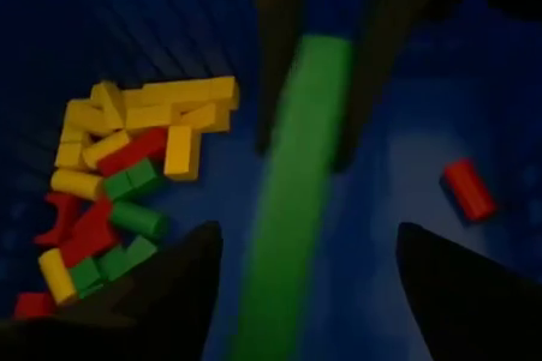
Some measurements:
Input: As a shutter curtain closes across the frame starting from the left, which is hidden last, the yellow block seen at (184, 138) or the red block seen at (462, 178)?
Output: the red block
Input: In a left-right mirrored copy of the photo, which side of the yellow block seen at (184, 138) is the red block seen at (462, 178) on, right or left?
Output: left
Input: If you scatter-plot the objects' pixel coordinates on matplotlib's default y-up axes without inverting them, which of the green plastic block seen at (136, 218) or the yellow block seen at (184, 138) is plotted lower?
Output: the yellow block
